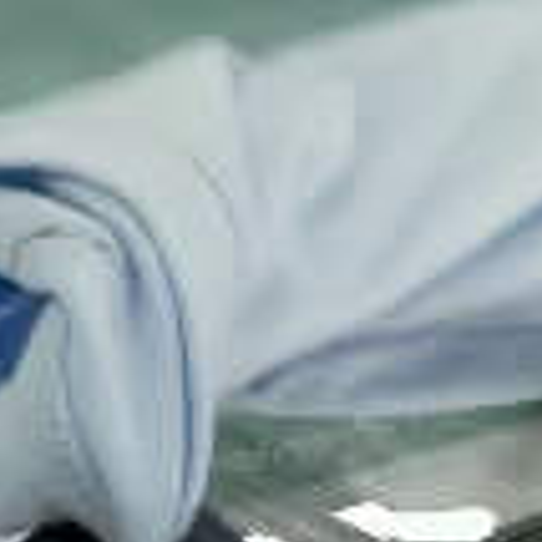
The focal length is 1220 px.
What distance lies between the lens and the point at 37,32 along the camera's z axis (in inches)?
16.31

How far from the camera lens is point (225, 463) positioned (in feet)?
1.529

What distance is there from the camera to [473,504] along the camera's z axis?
544mm

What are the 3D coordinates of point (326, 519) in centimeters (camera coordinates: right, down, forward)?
(2.3, 10.1, 49.5)

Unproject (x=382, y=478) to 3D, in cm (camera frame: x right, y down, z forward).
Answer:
(4.6, 8.7, 51.1)

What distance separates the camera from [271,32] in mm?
467

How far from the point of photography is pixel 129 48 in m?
0.434

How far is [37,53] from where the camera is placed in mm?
414

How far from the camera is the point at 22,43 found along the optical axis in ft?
1.349

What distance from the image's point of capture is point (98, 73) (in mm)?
428

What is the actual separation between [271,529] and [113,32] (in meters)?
0.201

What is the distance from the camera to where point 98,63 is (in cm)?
42.8

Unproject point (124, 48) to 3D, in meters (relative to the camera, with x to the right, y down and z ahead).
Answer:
(-0.052, -0.079, 0.433)
